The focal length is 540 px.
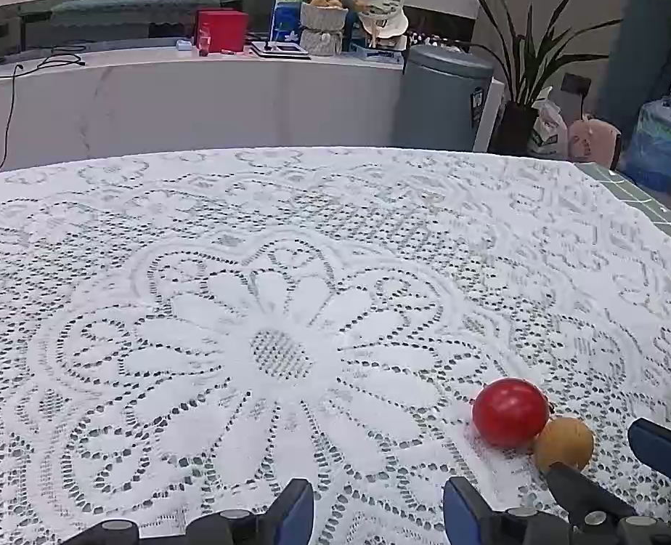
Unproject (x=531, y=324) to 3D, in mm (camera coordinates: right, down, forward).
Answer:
(116, 29, 305)

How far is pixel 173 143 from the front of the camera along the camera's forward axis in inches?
56.86

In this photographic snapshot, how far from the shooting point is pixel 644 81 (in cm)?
222.4

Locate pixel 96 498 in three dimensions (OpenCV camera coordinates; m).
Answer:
(-0.091, 0.079, 0.175)

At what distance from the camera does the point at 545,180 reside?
545 mm

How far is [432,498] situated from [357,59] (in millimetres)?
1552

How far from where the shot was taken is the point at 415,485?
0.200 m

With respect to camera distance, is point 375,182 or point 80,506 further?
point 375,182

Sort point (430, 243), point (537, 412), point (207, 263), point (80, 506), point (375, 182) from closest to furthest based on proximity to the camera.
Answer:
point (80, 506) < point (537, 412) < point (207, 263) < point (430, 243) < point (375, 182)

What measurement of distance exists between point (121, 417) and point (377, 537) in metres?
0.115

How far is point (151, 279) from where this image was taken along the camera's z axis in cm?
29.7

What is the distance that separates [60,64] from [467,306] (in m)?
1.415

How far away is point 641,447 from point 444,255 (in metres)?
0.206

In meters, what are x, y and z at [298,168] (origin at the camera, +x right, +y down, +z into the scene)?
(-0.032, -0.089, 0.459)

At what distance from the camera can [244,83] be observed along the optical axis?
143.1cm

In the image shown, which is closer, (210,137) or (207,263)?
(207,263)

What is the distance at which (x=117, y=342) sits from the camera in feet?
0.813

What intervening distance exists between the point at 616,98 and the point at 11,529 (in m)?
2.692

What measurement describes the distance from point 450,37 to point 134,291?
1.869m

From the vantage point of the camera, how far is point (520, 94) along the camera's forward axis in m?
1.866

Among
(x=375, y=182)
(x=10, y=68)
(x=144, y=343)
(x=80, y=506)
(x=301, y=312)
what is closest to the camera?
(x=80, y=506)

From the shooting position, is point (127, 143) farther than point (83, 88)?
Yes

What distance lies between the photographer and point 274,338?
263 mm
